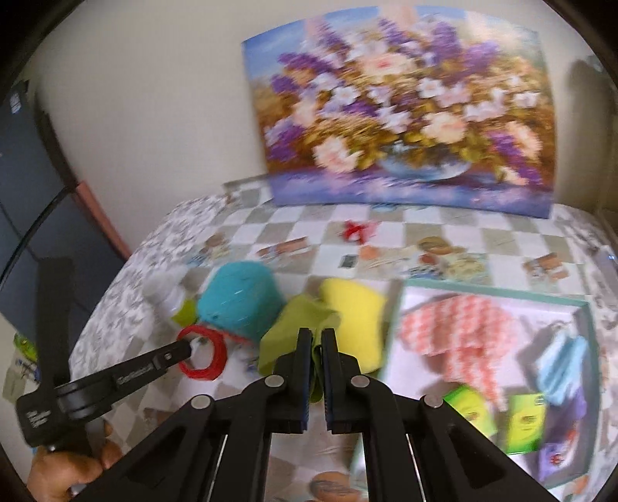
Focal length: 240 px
Tell me by how much pixel (298, 141) is farther from the camera than pixel (493, 292). Say it as you would aloud.
Eighteen centimetres

what depth is pixel (277, 335) at
Say it as you would aloud.
Fifteen centimetres

How much extra depth does pixel (359, 224) have over pixel (324, 426)? Say it as you would aloud.
Nineteen centimetres

Distance of pixel (493, 292) relative to pixel (359, 224)? Say it as you would aloud.
Twenty-four centimetres

Compared with pixel (158, 162), is pixel (255, 147) closer to the camera?
Yes

How far from pixel (324, 426) is pixel (255, 147)? Say it as you would aloud.
Fifty-eight centimetres

